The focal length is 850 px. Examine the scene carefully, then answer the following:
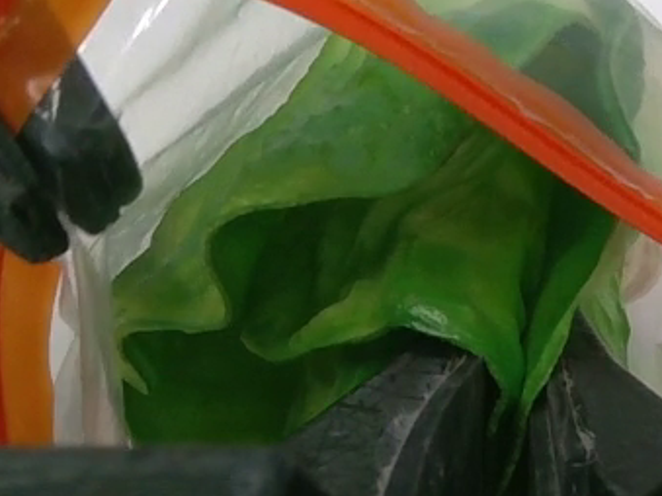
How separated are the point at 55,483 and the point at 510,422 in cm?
7.6

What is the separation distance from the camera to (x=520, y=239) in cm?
11.4

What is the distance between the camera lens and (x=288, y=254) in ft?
0.437

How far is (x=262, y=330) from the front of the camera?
5.31 inches

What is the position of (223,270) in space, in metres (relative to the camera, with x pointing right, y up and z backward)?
(-0.015, -0.003, -0.133)

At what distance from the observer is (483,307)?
10.7 centimetres

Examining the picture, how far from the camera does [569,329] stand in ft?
0.377

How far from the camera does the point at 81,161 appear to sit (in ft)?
0.354

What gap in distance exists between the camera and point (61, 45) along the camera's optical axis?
4.13 inches

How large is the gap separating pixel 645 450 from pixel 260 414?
0.251ft

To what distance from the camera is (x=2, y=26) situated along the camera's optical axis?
102mm

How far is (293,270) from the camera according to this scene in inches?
5.25

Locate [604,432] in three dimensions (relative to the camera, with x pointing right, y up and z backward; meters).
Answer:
(0.027, -0.019, -0.082)

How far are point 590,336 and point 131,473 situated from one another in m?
0.089

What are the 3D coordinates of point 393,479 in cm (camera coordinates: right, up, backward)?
(0.5, -1.9, -7.1)
